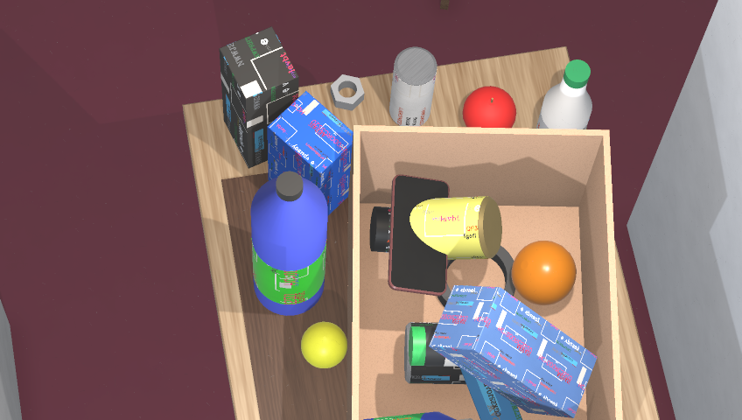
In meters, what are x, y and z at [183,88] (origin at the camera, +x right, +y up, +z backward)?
(-0.316, 0.204, -3.473)

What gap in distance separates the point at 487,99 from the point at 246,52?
1.092 feet

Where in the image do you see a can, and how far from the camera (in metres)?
(459, 226), 2.414 metres

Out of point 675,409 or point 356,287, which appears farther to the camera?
point 675,409

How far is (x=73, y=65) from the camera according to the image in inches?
137.07

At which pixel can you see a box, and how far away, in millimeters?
(513, 350), 2282 millimeters

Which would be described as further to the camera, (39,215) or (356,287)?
(39,215)

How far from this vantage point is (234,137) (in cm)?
262.4

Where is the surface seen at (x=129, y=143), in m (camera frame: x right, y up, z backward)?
(-0.401, 0.111, -3.431)

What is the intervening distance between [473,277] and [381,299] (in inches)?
4.72

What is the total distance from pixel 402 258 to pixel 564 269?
0.689ft

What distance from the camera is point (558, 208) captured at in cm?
261.0

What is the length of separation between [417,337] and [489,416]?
14.4 centimetres

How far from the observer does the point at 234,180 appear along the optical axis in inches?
102.79

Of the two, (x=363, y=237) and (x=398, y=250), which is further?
(x=363, y=237)

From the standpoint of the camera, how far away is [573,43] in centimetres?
353.4

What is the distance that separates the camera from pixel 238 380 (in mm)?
2512

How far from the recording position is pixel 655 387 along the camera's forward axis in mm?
3303

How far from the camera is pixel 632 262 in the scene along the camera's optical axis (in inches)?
133.22
